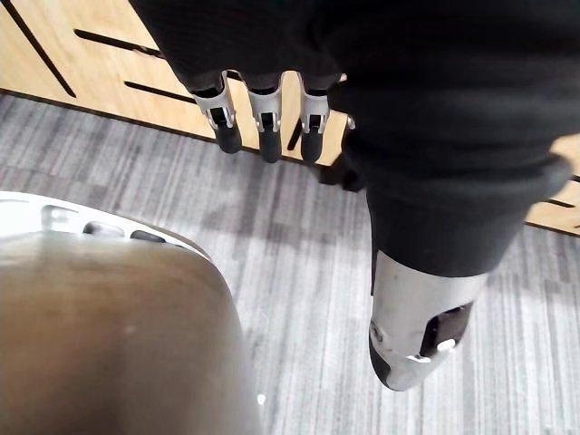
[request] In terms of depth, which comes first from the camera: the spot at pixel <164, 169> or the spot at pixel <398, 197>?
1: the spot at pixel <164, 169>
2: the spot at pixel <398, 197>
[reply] 2: the spot at pixel <398, 197>
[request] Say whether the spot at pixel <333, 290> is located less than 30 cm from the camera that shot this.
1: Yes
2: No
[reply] 2: No
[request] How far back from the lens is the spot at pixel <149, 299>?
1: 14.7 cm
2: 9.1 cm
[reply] 1: 14.7 cm
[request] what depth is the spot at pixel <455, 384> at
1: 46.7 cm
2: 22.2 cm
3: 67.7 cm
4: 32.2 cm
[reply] 3: 67.7 cm
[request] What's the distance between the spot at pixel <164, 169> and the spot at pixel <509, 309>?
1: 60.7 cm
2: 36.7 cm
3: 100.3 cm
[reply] 3: 100.3 cm
